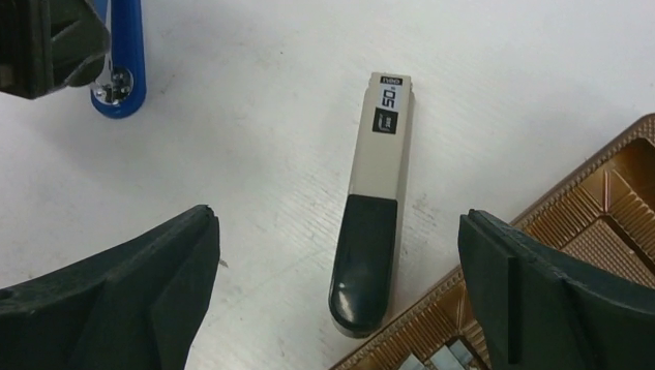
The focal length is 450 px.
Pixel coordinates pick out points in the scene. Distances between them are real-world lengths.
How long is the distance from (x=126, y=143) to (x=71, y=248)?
0.249ft

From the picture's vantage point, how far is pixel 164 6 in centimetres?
32.5

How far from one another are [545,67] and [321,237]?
182 millimetres

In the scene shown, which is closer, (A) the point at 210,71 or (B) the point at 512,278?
(B) the point at 512,278

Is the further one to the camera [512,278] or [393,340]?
[393,340]

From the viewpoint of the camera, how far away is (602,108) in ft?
0.896

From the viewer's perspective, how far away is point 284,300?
0.902 feet

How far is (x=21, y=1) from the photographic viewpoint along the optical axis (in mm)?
178

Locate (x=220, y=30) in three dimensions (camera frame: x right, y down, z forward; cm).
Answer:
(-7.5, -11.0, 31.6)

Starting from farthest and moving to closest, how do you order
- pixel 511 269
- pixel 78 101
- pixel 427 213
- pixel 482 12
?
pixel 78 101
pixel 482 12
pixel 427 213
pixel 511 269

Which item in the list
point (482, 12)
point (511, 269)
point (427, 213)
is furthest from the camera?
point (482, 12)

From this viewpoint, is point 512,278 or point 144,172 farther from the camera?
point 144,172

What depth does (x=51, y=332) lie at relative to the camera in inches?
2.67

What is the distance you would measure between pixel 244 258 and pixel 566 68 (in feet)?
0.785

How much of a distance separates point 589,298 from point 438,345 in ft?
0.640

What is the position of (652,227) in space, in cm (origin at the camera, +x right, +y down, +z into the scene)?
(18.5, 2.5, 24.7)

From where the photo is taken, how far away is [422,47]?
29.6cm

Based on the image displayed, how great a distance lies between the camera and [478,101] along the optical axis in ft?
0.931

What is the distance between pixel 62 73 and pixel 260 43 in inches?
4.92

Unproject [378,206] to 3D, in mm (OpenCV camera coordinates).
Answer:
(25, 10, 223)

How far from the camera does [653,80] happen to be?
0.273 m

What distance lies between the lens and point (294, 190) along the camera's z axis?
0.943 feet
